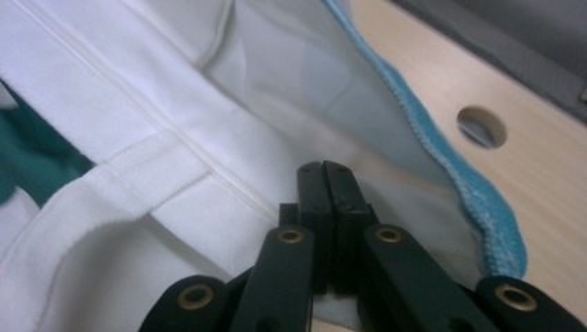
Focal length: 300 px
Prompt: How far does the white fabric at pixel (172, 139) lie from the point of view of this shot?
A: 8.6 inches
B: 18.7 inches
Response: A

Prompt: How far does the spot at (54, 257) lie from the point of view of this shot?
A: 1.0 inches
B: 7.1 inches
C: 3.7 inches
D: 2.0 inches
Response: B

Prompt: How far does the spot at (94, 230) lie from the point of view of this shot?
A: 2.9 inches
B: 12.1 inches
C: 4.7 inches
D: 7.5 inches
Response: D

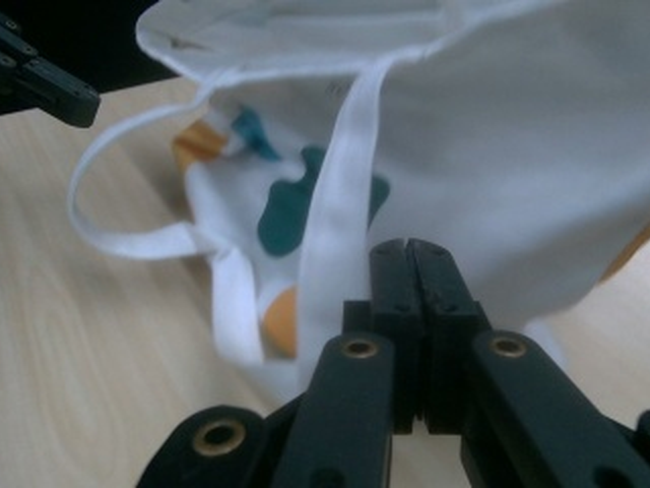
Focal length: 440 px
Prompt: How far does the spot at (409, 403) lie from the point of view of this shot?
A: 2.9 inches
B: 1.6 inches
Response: A

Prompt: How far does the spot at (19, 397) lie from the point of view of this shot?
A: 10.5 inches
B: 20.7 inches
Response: A

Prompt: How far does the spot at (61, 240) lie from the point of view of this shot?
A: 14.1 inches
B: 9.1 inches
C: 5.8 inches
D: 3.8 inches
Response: A

